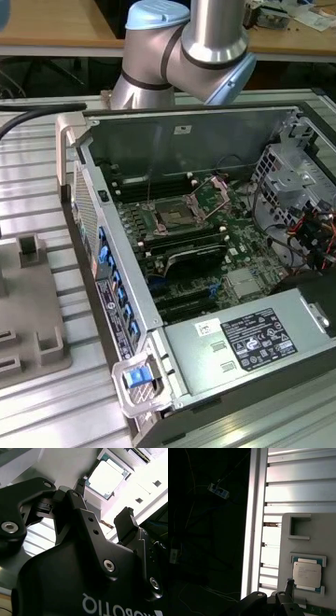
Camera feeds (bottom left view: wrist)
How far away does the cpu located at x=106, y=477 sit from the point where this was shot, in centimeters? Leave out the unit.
20.9
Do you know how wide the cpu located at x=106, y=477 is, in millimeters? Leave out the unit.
43
